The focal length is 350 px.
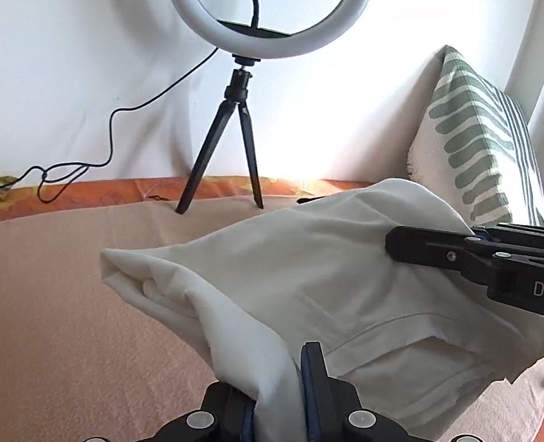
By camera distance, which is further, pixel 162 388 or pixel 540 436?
pixel 540 436

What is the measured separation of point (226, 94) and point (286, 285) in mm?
348

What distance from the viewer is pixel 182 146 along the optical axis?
1.793 ft

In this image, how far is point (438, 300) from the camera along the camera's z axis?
170 millimetres

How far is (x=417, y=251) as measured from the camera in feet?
0.545

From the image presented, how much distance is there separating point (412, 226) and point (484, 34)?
99.4 cm

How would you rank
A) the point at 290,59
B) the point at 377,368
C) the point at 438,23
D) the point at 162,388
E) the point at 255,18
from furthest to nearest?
the point at 438,23 → the point at 290,59 → the point at 255,18 → the point at 162,388 → the point at 377,368

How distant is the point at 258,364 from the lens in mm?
100

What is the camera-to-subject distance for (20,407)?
167mm

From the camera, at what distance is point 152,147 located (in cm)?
51.7

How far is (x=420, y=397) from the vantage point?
15.4cm

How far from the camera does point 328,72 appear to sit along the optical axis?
24.19 inches

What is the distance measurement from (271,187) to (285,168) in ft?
0.249

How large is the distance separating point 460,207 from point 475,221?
0.053m

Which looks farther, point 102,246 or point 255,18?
point 255,18

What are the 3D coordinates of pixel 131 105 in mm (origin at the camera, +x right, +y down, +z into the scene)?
(-204, -173, 461)

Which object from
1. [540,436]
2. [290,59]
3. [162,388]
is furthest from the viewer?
[290,59]

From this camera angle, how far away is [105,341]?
0.246m

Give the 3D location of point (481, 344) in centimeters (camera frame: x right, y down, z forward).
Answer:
(11.9, 6.7, 16.2)

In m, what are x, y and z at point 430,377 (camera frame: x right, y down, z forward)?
(0.085, 0.082, 0.158)

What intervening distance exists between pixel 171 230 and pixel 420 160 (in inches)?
24.76

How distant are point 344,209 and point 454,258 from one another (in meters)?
0.075

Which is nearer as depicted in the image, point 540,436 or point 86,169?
point 540,436
